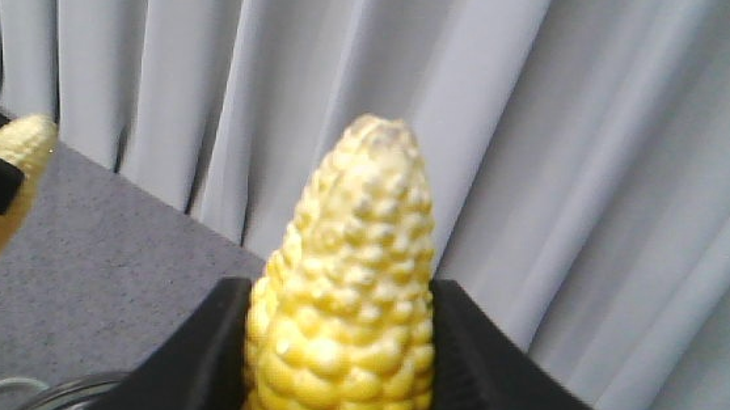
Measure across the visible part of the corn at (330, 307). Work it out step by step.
True size ≈ 3.0 cm
Edges: (250, 306), (430, 310)
Size in pixels = √((430 - 250)² + (310 - 306)²) = 180 px
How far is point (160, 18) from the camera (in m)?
0.734
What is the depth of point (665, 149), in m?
0.574
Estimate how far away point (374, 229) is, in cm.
10.0
